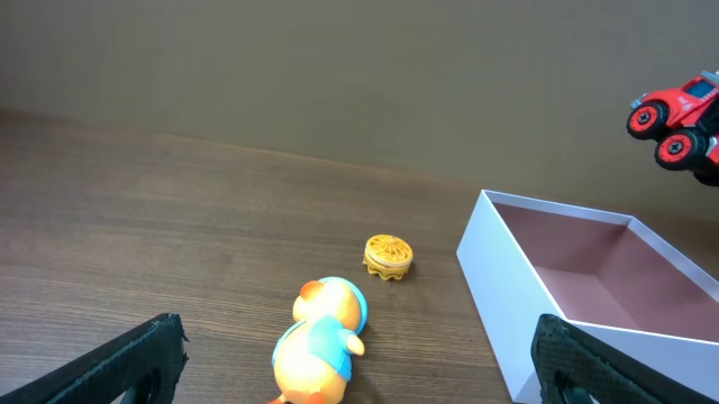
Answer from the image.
Which has the larger distance to the camera, the red toy fire truck or the yellow spoked wheel toy? The yellow spoked wheel toy.
What width must the gripper clear to close on the yellow spoked wheel toy? 4.7 centimeters.
